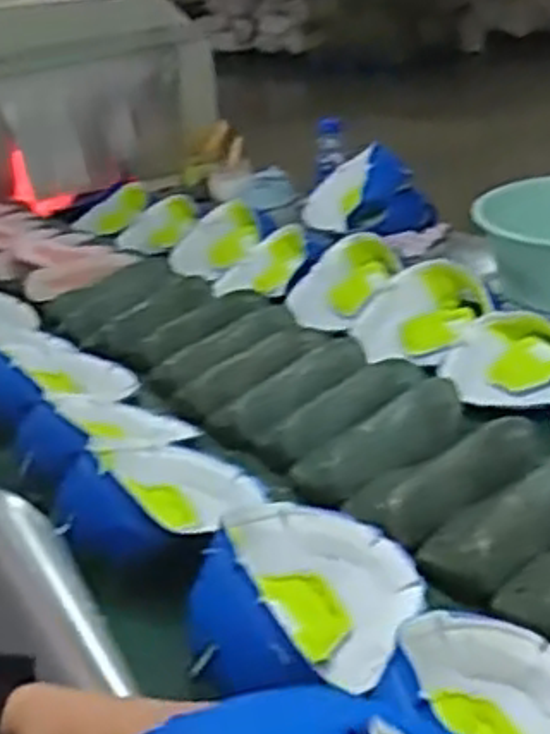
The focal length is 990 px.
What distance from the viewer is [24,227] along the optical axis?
205.4cm

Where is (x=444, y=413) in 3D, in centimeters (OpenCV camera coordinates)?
(19.1, 4.9, 113.1)

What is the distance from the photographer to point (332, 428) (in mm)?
1137

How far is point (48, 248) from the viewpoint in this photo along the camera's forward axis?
1.919m

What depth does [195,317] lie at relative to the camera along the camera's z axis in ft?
4.801

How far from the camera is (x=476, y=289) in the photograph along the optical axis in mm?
1446

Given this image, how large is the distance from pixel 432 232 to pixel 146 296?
581 millimetres

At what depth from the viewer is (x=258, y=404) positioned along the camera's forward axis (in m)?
1.205

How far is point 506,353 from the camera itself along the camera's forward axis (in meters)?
1.270

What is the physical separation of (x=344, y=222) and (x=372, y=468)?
2.705ft

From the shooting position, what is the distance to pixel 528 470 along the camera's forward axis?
0.985m

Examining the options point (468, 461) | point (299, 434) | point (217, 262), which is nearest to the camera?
point (468, 461)

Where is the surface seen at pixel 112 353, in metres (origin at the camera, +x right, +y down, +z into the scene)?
(-0.244, -0.024, 1.489)

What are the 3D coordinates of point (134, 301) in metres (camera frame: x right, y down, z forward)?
(-0.221, -0.106, 1.550)

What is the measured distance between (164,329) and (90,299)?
0.740ft

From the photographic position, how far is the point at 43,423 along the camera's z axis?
1.111 meters

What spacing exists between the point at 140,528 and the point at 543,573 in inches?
13.91

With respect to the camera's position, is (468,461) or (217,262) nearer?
(468,461)

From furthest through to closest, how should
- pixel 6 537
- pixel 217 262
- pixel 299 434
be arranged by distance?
1. pixel 217 262
2. pixel 299 434
3. pixel 6 537

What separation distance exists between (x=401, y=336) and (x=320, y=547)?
0.565 meters

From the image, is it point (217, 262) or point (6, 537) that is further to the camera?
point (217, 262)

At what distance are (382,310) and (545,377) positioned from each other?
0.288 meters
